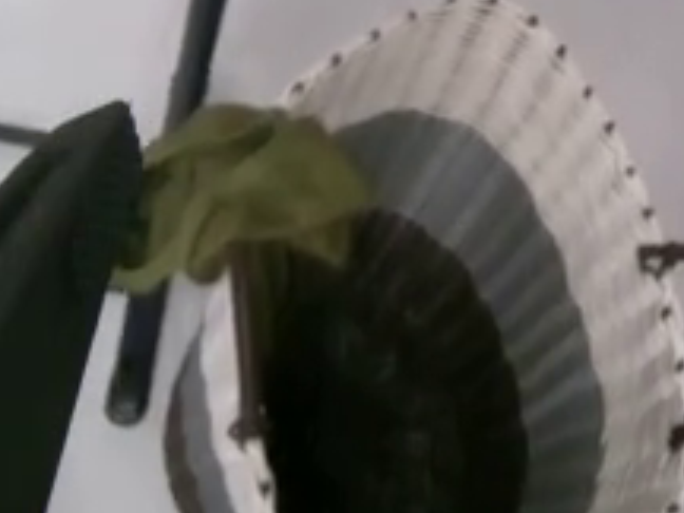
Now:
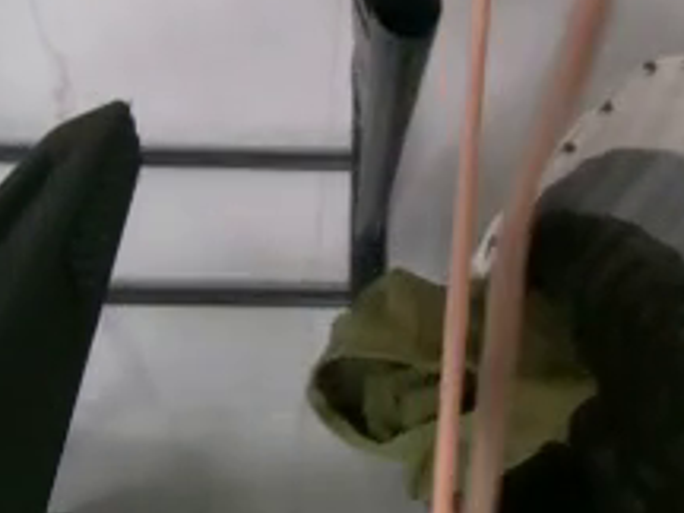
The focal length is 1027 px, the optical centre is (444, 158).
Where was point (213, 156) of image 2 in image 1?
[2, 131]
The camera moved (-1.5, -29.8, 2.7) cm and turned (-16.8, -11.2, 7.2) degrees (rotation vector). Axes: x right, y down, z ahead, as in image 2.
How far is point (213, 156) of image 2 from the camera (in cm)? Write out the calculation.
In image 1: (2, 131)
Lens distortion: small
Corrected for the turn = (2, 131) rotated by (16.8, 11.2, -7.2) degrees = (193, -126)
Parallax in y = -126 - 156 = -282 px
Pixels from centre = -126 - 158 = -284 px
Depth = (focal length * move down - pixels from centre * move ahead) / parallax = (1027 * (-29.8) - (-284) * 2.7) / (-282) = (-30604.6 - (-766.8)) / (-282) = -29837.8 / (-282) = 105.8 cm
